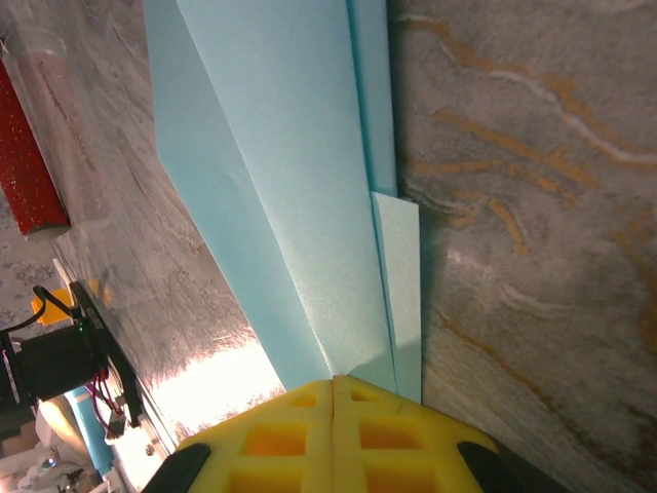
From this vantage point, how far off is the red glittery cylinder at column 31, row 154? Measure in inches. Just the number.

15.0

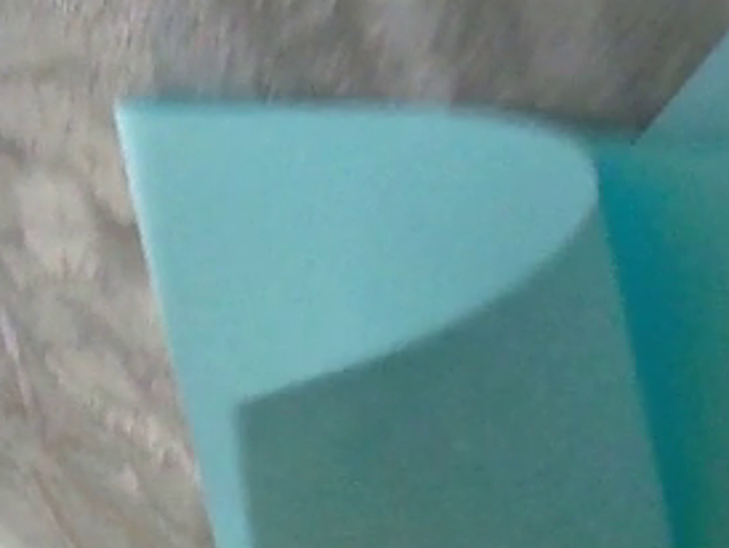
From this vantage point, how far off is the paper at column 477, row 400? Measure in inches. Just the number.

3.1

